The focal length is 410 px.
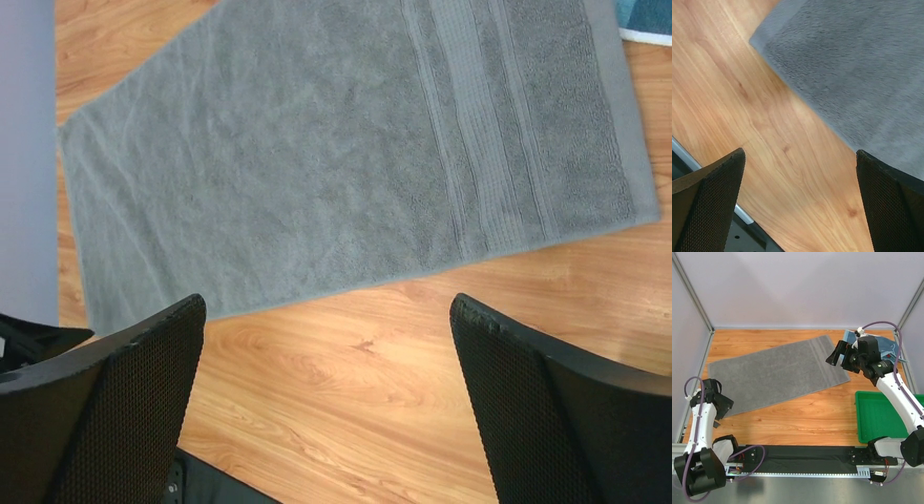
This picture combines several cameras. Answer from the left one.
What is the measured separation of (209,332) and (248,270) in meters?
0.105

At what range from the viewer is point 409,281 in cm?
35.9

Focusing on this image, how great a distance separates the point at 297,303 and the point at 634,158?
1.010 ft

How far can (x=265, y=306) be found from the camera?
44.7 cm

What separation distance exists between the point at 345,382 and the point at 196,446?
0.860ft

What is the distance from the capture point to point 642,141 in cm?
26.6

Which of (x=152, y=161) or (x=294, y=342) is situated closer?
(x=294, y=342)

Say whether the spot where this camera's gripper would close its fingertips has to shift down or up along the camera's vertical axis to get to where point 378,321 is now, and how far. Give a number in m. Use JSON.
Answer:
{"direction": "down", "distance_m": 0.046}

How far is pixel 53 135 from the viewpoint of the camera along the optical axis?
700 millimetres

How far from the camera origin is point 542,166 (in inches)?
11.75

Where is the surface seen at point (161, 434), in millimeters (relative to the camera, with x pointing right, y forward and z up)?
(-47, 111, -51)

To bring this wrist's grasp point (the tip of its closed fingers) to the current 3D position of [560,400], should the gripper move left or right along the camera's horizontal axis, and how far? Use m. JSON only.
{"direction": "right", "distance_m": 0.046}

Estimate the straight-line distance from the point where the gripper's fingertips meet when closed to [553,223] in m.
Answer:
0.224

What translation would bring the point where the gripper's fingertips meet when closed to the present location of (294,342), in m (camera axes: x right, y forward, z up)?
(-0.038, 0.281, -0.076)

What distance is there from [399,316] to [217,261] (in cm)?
23.3

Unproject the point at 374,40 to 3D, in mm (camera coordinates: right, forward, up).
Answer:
(39, 363, 188)

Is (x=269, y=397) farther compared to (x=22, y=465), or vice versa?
(x=269, y=397)

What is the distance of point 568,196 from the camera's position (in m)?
0.291

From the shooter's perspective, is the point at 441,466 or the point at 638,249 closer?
the point at 638,249

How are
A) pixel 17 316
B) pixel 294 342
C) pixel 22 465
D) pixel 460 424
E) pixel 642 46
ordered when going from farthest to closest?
pixel 17 316 → pixel 294 342 → pixel 460 424 → pixel 642 46 → pixel 22 465

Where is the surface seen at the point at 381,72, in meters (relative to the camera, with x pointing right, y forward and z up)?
(0.045, 0.361, 0.158)

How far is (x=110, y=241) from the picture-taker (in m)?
0.605

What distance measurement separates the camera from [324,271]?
0.405 metres

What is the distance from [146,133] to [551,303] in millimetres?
518

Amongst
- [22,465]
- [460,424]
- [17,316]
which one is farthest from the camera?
[17,316]

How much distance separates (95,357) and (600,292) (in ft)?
1.019

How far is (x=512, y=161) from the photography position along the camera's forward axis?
1.011ft
